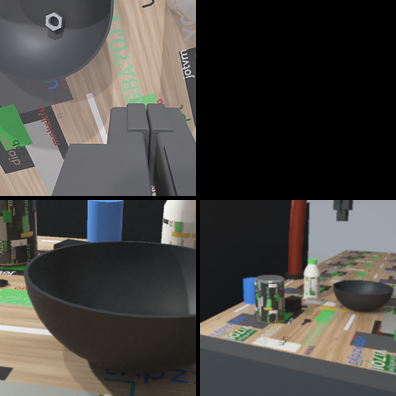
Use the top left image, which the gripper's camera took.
<question>What left-right and up-down translation of the end effector aligns it with the nut at <49, 23>, leaving depth alone, in cm? Answer in JSON. Use signs: + is left and down.</question>
<answer>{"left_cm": 10.2, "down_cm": -2.2}</answer>
<question>After going 10 centimetres forward, am I still short of the nut at <49, 23>? Answer in JSON.</question>
<answer>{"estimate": true}</answer>
<question>whats the distance gripper tips -> the bowl at <28, 36>
Use cm. Answer in JSON.</question>
<answer>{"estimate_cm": 27.0}</answer>
